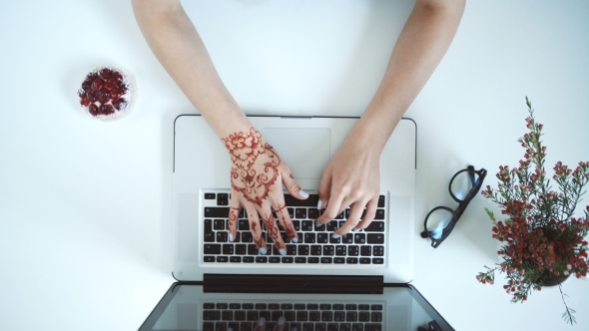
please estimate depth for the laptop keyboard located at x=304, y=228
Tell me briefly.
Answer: Estimated at 23.3 in.
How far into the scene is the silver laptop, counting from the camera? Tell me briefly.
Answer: About 23.4 in from the camera.
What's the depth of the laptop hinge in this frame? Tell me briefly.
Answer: 23.0 in, roughly.
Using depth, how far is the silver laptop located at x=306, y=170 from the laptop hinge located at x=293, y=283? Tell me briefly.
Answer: Estimated: 6.7 in.
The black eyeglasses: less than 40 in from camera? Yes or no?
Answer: Yes
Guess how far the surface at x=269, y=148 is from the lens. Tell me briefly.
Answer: It's about 22.5 in away.
